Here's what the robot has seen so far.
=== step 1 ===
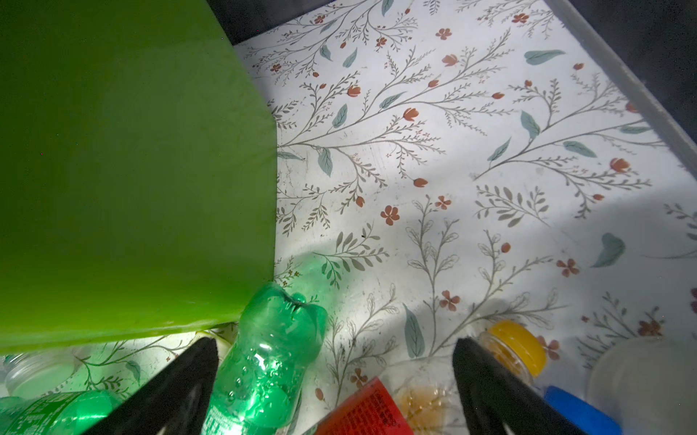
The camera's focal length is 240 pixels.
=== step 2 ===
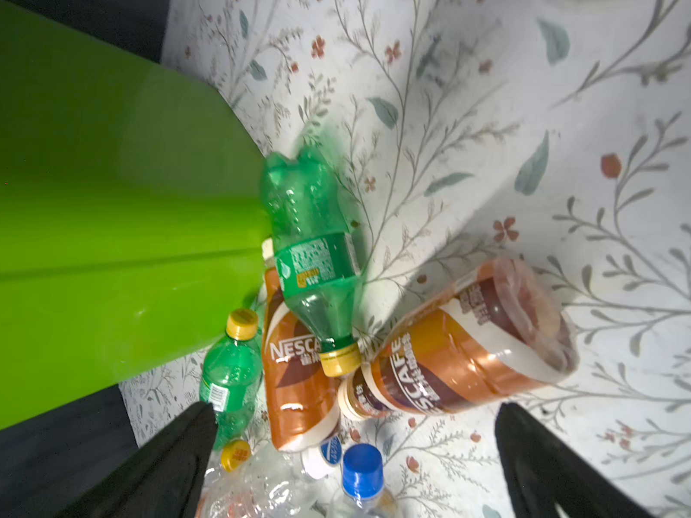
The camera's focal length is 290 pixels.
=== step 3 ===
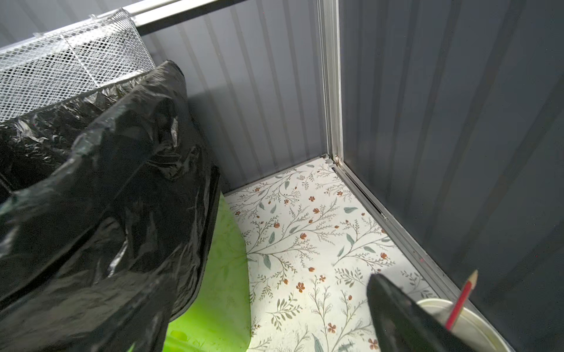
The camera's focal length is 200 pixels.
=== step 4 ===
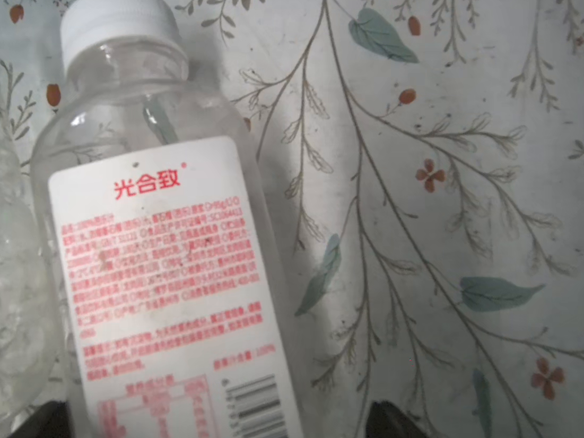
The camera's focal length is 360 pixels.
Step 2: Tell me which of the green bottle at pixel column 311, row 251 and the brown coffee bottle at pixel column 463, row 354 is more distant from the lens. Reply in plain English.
Of the pair the green bottle at pixel column 311, row 251 and the brown coffee bottle at pixel column 463, row 354, the one farther out is the green bottle.
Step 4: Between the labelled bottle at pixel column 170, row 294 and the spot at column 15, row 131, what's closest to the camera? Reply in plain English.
The nearer to the camera, of the labelled bottle at pixel column 170, row 294 and the spot at column 15, row 131, is the labelled bottle at pixel column 170, row 294.
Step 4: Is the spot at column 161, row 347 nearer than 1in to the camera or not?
No
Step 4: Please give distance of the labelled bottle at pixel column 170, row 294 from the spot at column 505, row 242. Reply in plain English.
distance from the labelled bottle at pixel column 170, row 294 to the spot at column 505, row 242 is roughly 5.6in
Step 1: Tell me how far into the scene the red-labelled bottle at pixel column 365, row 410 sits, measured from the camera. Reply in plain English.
The red-labelled bottle at pixel column 365, row 410 has a depth from the camera of 4.7in.
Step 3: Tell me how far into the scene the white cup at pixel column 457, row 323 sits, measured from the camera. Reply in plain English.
From the lens, the white cup at pixel column 457, row 323 is about 9.3in away.
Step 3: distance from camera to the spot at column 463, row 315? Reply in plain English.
As far as I can tell, the spot at column 463, row 315 is 8.8in from the camera.
